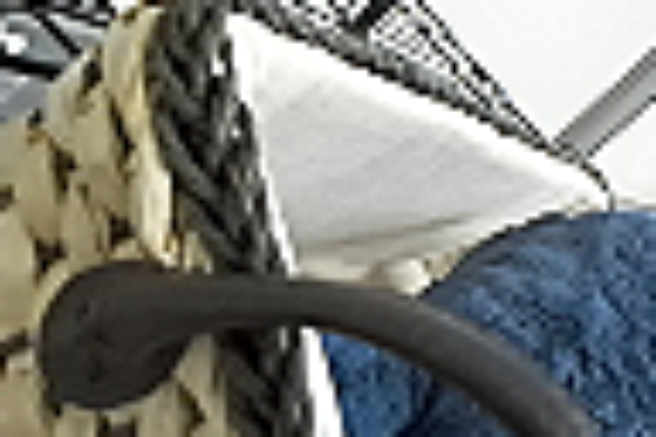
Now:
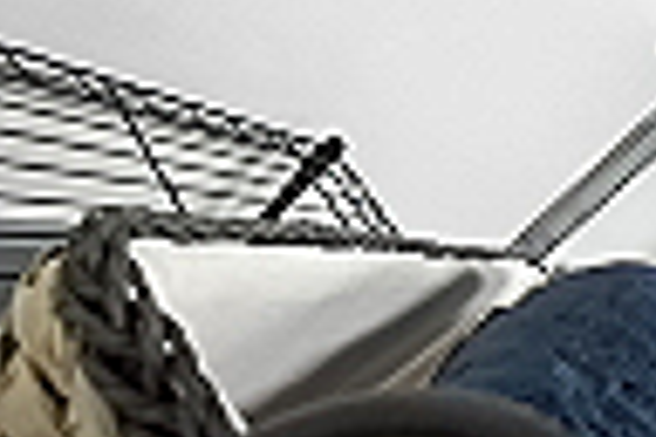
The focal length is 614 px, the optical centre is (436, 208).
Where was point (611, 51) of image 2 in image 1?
out of view
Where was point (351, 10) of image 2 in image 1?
out of view
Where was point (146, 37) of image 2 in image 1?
out of view
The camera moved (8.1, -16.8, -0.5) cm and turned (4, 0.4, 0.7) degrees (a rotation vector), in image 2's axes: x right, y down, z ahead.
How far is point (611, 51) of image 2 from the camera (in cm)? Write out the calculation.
Match in image 1: out of view, so can't triangulate
Estimated depth ≈ 125.6 cm
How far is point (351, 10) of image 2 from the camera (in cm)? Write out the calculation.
Match in image 1: out of view, so can't triangulate
Estimated depth ≈ 73.2 cm
